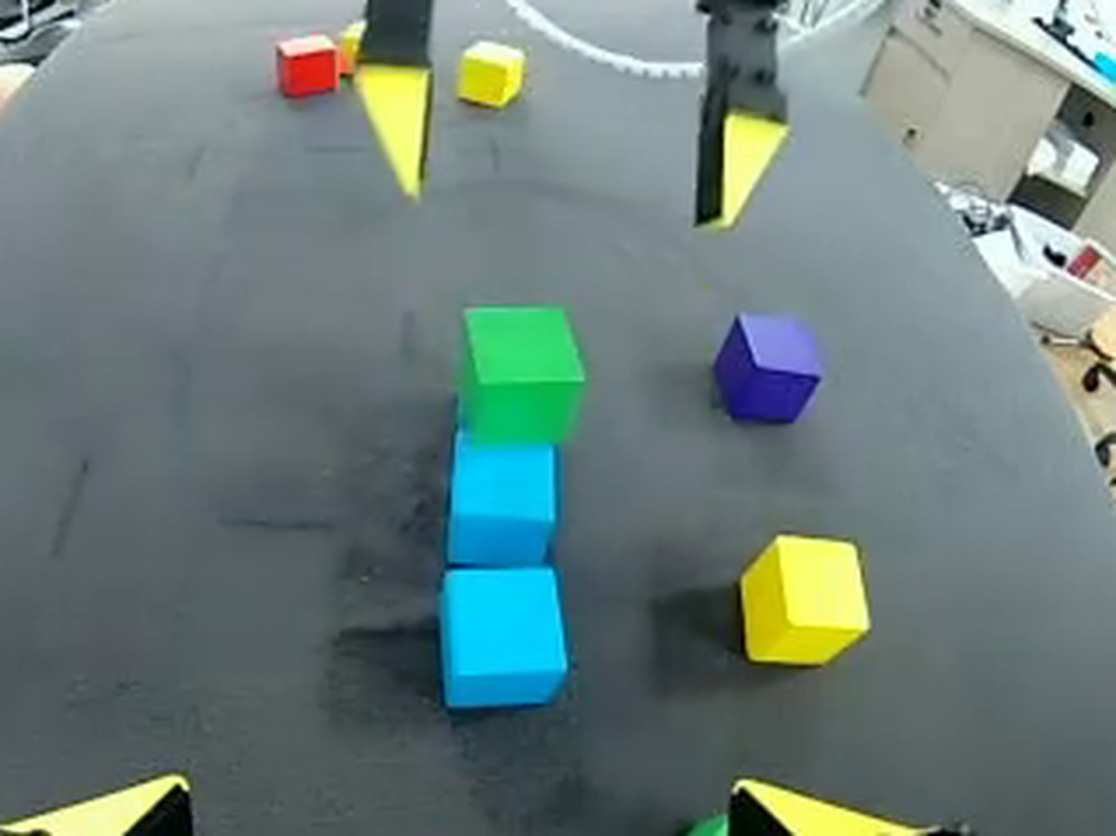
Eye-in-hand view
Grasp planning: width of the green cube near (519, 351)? 3.3cm.
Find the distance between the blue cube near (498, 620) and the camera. 19.4cm.
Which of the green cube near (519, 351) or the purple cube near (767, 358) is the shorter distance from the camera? The green cube.
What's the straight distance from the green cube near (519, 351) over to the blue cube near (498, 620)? 7.6cm.
